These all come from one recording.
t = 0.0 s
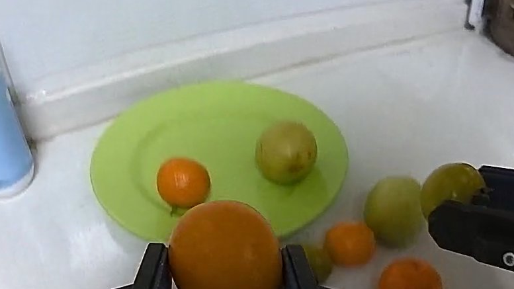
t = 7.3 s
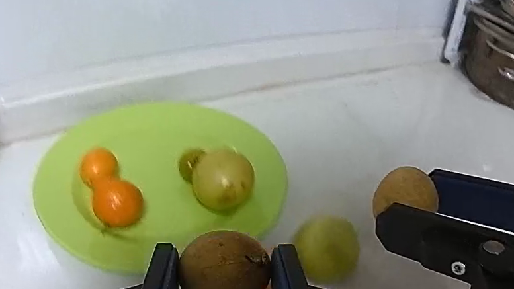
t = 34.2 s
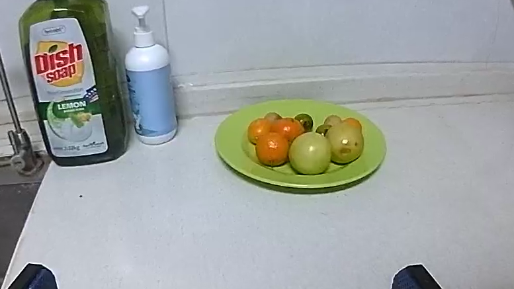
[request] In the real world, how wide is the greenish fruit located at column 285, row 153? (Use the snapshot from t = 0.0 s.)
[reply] 4.8 cm
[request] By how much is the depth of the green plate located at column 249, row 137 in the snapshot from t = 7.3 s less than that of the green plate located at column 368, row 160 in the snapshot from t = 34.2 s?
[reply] 7.6 cm
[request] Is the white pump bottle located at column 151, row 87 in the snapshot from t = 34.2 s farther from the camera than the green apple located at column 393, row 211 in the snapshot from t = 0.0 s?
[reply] Yes
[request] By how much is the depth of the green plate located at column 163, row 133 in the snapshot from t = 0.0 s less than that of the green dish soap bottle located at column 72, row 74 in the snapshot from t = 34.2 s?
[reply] 6.1 cm
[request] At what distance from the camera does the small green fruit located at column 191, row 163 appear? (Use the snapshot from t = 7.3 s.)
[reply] 34.8 cm
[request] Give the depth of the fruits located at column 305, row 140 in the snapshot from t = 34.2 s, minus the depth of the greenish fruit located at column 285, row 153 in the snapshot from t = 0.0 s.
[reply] 15.2 cm
